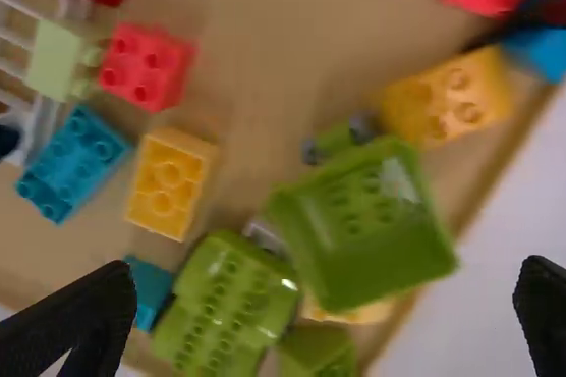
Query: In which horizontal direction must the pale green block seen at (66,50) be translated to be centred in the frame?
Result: Right.
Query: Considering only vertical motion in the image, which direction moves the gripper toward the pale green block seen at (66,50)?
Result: Up.
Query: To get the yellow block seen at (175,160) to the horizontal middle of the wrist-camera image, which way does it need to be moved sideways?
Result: Right.
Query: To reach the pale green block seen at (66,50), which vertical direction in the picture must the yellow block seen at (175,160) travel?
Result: Up.
